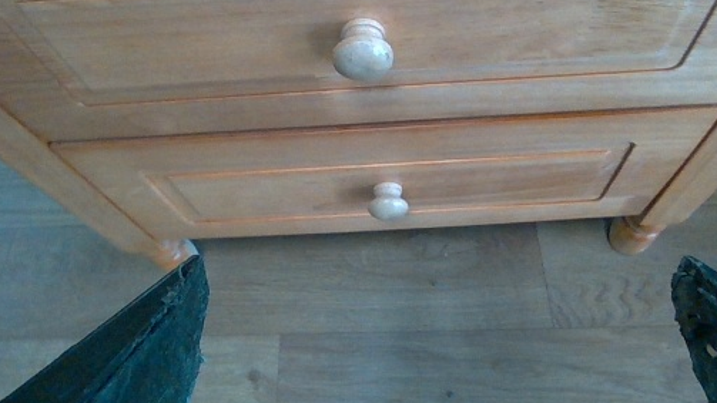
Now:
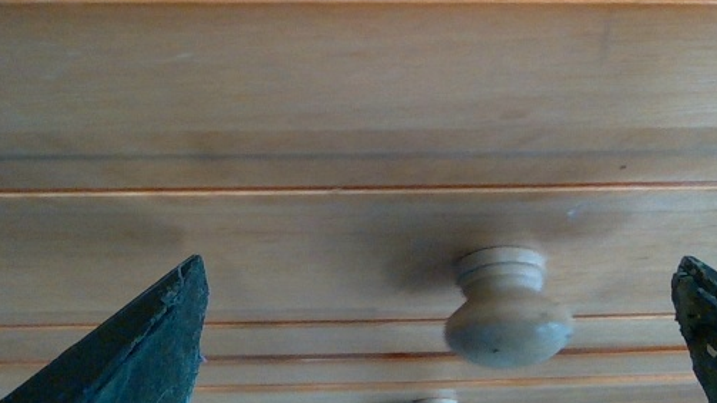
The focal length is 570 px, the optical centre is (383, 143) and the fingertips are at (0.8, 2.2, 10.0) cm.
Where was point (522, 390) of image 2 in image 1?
[439, 172]
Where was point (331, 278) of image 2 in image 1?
[284, 47]
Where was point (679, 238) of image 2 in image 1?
[444, 8]
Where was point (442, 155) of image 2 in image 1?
out of view
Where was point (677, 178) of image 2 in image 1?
out of view
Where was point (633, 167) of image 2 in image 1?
out of view
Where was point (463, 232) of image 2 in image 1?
[335, 8]
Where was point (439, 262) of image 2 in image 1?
[331, 32]
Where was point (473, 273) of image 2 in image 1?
[345, 32]
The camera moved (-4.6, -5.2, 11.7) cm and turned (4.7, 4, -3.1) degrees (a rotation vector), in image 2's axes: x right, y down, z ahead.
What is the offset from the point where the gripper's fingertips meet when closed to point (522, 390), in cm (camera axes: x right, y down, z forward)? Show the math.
In image 1: (439, 172)
Lens distortion: small
Without the rotation = (439, 172) rotated by (-4.7, -4, 3.1) degrees = (396, 221)
Parallax in y = 221 − 390 = -169 px
Pixels from centre = 221 − 143 = 78 px
Depth = (focal length × move down − pixels from centre × move ahead) / parallax = (570 × (-5.2) − 78 × 11.7) / (-169) = (-2964 − 912.6) / (-169) = -3876.6 / (-169) = 22.9 cm
Right of the camera = (x − centre x) × depth / focal length = (522 − 383) × 22.9 / 570 = 5.6 cm
Down from the camera = (y − centre y) × depth / focal length = (390 − 143) × 22.9 / 570 = 9.9 cm
From the fingertips = (right, down, depth) − fingertips = (5.6, 9.9, 22.9) − (0.8, 2.2, 10.0) = (4.8, 7.7, 12.9) cm
Would closing now pinch that exact spot? no
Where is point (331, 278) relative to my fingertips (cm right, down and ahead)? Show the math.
In image 1: (284, 47)
Lens distortion: small
Without the rotation = (284, 47) rotated by (-4.7, -4, 3.1) degrees = (248, 87)
Parallax in y = 87 − 278 = -191 px
Pixels from centre = 87 − 143 = -56 px
Depth = (focal length × move down − pixels from centre × move ahead) / parallax = (570 × (-5.2) − (-56) × 11.7) / (-191) = (-2964 − (-655.2)) / (-191) = -2308.8 / (-191) = 12.1 cm
Right of the camera = (x − centre x) × depth / focal length = (331 − 383) × 12.1 / 570 = -1.1 cm
Down from the camera = (y − centre y) × depth / focal length = (278 − 143) × 12.1 / 570 = 2.9 cm
From the fingertips = (right, down, depth) − fingertips = (-1.1, 2.9, 12.1) − (0.8, 2.2, 10.0) = (-1.9, 0.7, 2.1) cm
Would closing now pinch that exact spot? maybe
